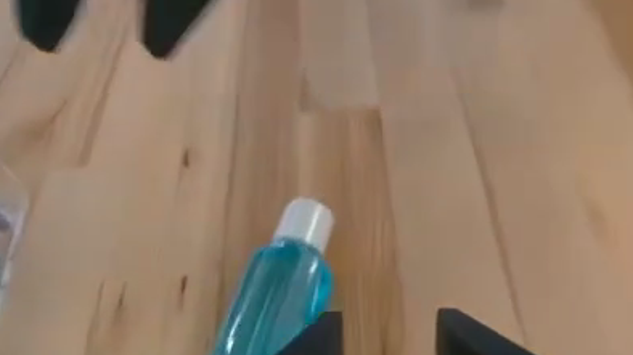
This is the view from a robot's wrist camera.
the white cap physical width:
2 centimetres
